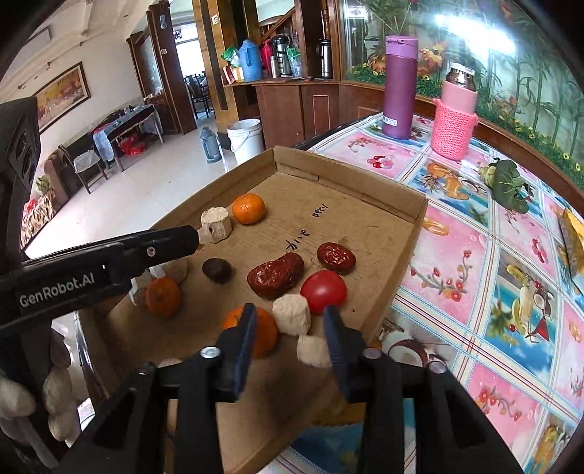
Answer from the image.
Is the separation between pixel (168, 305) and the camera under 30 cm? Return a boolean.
True
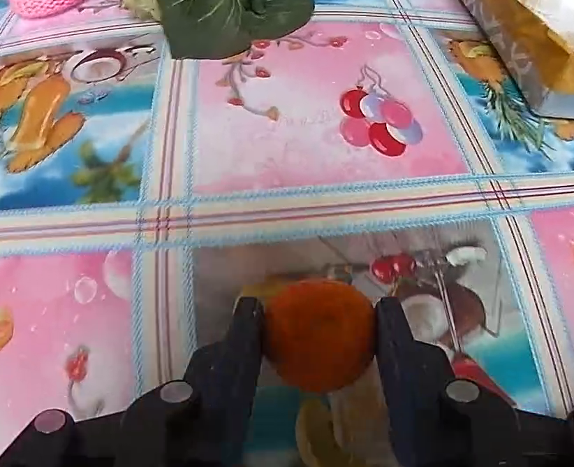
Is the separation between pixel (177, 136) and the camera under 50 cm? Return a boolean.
True
